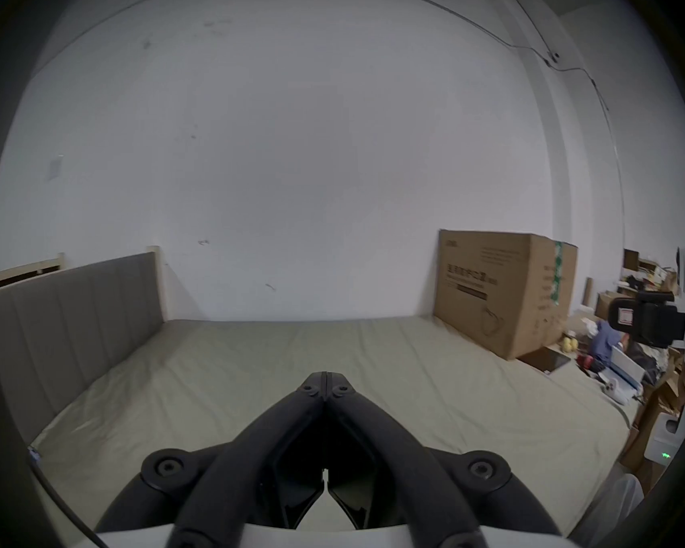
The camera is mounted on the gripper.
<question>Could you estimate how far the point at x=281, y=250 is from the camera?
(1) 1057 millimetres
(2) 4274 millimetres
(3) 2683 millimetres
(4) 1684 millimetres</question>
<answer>1</answer>
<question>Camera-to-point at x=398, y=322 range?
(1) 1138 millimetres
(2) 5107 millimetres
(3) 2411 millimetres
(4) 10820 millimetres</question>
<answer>1</answer>
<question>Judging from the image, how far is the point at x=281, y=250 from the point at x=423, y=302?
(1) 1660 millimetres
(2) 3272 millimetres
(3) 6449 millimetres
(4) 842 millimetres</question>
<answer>4</answer>
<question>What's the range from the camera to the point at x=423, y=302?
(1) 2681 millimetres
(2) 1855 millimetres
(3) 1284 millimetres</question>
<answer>3</answer>
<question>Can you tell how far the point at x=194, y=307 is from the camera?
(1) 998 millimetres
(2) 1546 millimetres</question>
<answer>1</answer>
